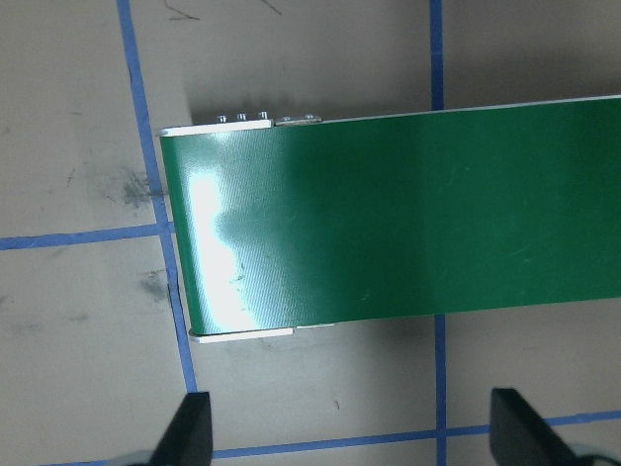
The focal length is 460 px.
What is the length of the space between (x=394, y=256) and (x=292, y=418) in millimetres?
216

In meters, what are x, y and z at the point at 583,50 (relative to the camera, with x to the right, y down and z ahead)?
(0.225, -0.150, 0.374)

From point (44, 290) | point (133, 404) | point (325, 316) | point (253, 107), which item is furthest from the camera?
point (133, 404)

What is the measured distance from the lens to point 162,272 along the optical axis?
0.412 m

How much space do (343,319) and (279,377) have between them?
0.128 m

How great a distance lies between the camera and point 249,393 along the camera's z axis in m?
0.447

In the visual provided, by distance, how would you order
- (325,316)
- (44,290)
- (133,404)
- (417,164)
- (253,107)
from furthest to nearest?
(133,404) > (44,290) > (253,107) > (325,316) > (417,164)

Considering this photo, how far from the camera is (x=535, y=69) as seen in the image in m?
0.376

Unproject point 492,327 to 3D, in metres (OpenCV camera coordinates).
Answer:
(0.175, 0.091, 0.437)

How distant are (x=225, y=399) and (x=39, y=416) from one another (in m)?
0.184

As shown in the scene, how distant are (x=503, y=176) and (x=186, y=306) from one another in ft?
0.955

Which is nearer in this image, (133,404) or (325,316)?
(325,316)

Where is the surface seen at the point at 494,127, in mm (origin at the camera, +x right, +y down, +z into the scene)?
(131, -75, 325)

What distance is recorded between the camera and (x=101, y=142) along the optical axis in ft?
1.251

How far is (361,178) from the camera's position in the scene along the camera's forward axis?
33.0cm

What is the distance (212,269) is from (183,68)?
16.4 centimetres

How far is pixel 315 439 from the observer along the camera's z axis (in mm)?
463

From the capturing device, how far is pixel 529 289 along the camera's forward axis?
354mm

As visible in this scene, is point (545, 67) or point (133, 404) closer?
point (545, 67)

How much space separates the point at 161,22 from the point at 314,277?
233 mm

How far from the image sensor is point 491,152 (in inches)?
12.96

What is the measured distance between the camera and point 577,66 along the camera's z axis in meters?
0.377
